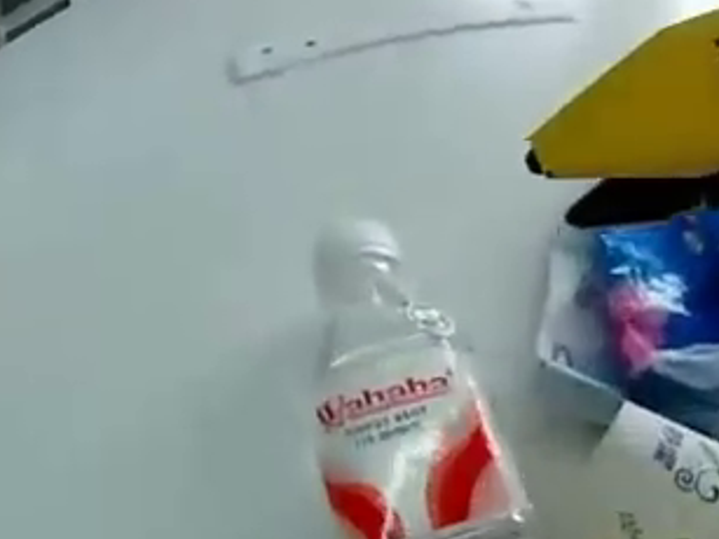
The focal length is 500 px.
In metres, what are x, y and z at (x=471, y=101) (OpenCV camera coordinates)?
(0.065, -0.108, 0.298)

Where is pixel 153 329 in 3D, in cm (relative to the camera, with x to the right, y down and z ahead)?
(-9.7, 2.3, 21.7)

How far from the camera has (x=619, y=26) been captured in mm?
380

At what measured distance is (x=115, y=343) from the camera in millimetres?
216

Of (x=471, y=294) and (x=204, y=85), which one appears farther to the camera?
(x=204, y=85)

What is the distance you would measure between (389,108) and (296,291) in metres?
0.142

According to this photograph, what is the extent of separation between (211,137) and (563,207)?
21.4 centimetres

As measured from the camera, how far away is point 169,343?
21.1cm

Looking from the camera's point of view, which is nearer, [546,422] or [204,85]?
[546,422]

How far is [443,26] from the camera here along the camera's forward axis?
14.65 inches

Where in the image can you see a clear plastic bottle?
[406, 448]

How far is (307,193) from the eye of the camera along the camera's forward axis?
25.7 centimetres

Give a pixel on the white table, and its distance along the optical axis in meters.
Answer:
(106, 413), 0.194 meters

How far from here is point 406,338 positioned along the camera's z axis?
0.136 m

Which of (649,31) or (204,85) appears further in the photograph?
(649,31)

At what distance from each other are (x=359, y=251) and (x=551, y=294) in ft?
0.245

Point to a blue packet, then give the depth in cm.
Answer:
[656,305], 15.6 cm

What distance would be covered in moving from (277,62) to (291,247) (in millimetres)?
196

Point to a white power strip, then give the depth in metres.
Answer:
(375, 38), 0.365 metres

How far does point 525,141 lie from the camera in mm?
269

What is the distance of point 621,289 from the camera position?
0.535 feet
